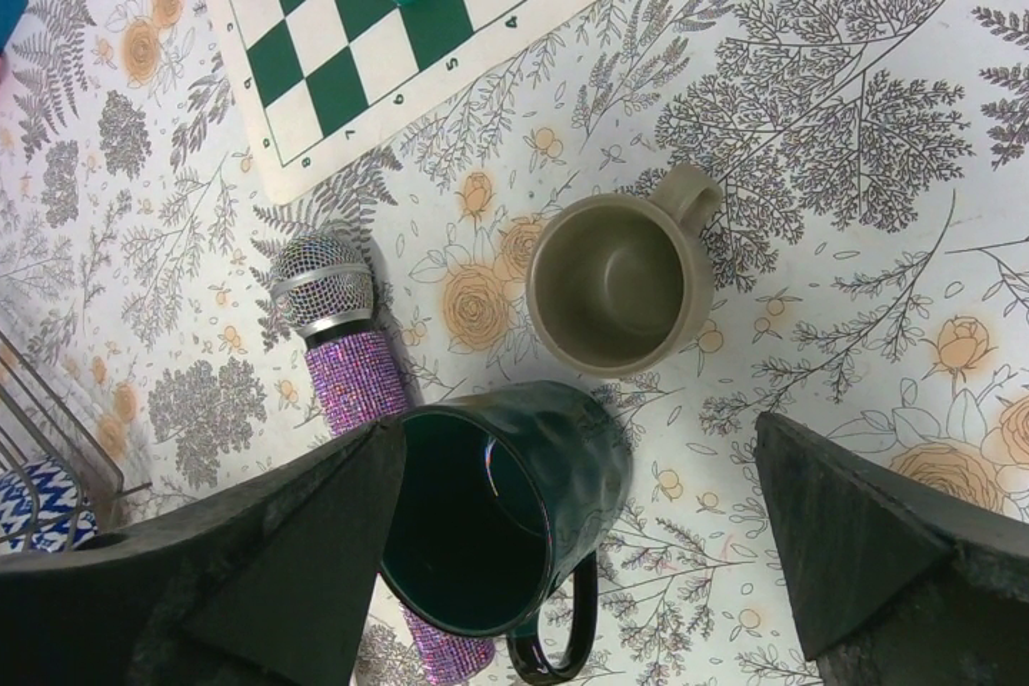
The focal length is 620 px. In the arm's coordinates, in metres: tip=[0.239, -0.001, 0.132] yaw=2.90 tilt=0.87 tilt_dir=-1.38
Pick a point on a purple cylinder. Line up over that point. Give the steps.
Purple cylinder: pixel (343, 350)
Going straight down, the gripper lands at: (715, 363)
Gap right in the picture ≈ -0.174 m
Gap up in the picture ≈ 0.001 m
Picture right, in the arm's axes = (cos(yaw), sin(yaw)) = (cos(2.90), sin(2.90)) = (-0.971, 0.239)
Picture up, in the arm's axes = (-sin(yaw), cos(yaw)) = (-0.239, -0.971)
Move = gap right × picture right + gap up × picture up = -0.174 × (-0.971, 0.239) + 0.001 × (-0.239, -0.971) = (0.169, -0.043) m
Goal = tip + move = (0.239, -0.001) + (0.169, -0.043) = (0.408, -0.044) m
Distance to move = √(0.169² + (-0.043)²) = 0.174 m
Lined up to begin with (within 0.02 m)? 0.174 ≥ 0.02, so no
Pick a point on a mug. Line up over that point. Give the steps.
Mug: pixel (492, 529)
Going straight down, the gripper lands at: (715, 363)
Gap right in the picture ≈ -0.100 m
Gap up in the picture ≈ -0.083 m
Picture right, in the arm's axes = (cos(yaw), sin(yaw)) = (cos(2.90), sin(2.90)) = (-0.971, 0.239)
Picture up, in the arm's axes = (-sin(yaw), cos(yaw)) = (-0.239, -0.971)
Move = gap right × picture right + gap up × picture up = -0.100 × (-0.971, 0.239) + (-0.083) × (-0.239, -0.971) = (0.117, 0.057) m
Goal = tip + move = (0.239, -0.001) + (0.117, 0.057) = (0.356, 0.056) m
Distance to move = √(0.117² + 0.057²) = 0.130 m
Lined up to begin with (within 0.02 m)? 0.130 ≥ 0.02, so no
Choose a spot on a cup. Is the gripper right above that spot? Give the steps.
Cup: pixel (622, 283)
Going straight down, the gripper lands at: (715, 363)
Gap right in the picture ≈ -0.039 m
Gap up in the picture ≈ 0.034 m
Picture right, in the arm's axes = (cos(yaw), sin(yaw)) = (cos(2.90), sin(2.90)) = (-0.971, 0.239)
Picture up, in the arm's axes = (-sin(yaw), cos(yaw)) = (-0.239, -0.971)
Move = gap right × picture right + gap up × picture up = -0.039 × (-0.971, 0.239) + 0.034 × (-0.239, -0.971) = (0.030, -0.042) m
Goal = tip + move = (0.239, -0.001) + (0.030, -0.042) = (0.269, -0.043) m
Distance to move = √(0.030² + (-0.042)²) = 0.052 m
Lined up (within 0.02 m)? 0.052 ≥ 0.02, so no
